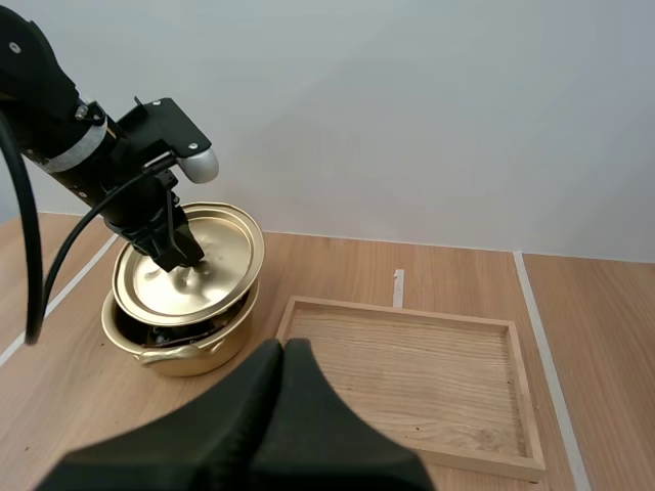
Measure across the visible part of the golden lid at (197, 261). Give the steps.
True size: about 16.5 cm
Opposite edges: (125, 311), (256, 222)
Size in the image = sqrt((256 - 125)^2 + (311 - 222)^2) = 158 px
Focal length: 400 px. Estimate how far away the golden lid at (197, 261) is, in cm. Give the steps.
Depth = focal length * true size / size in the image = 400 * 16.5 / 158 = 41.8 cm
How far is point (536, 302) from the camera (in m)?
0.494
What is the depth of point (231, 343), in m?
0.426
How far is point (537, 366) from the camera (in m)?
0.425
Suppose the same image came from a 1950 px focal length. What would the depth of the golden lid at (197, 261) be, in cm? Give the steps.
Depth = focal length * true size / size in the image = 1950 * 16.5 / 158 = 203.6 cm
